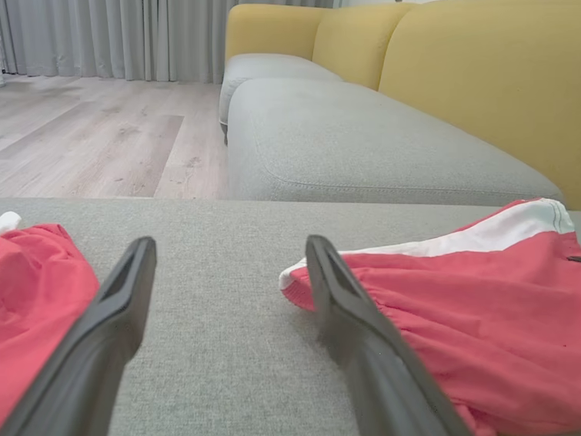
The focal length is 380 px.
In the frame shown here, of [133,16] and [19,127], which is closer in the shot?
[19,127]

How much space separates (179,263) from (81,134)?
1.80 metres

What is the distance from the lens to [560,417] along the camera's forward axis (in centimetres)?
18.2

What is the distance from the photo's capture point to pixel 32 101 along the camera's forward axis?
7.336 ft

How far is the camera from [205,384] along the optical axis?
0.654 ft

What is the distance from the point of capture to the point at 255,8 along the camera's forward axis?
254.7 cm

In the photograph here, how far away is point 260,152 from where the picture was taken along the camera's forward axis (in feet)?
2.42

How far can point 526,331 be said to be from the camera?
25.0 centimetres

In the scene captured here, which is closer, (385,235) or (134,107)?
(385,235)

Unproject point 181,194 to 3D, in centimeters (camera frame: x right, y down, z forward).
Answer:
(-37.9, -8.2, 127.3)

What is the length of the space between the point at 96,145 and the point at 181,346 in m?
1.68

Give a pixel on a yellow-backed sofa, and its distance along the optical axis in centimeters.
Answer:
[545, 78], 84.3 centimeters

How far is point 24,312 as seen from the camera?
204 millimetres

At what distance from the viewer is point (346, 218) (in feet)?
1.33

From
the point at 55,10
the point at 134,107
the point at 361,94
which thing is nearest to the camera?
the point at 361,94

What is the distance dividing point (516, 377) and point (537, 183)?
649mm

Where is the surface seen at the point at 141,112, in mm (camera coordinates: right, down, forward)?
(-930, -671, 2258)

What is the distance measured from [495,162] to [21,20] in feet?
12.58
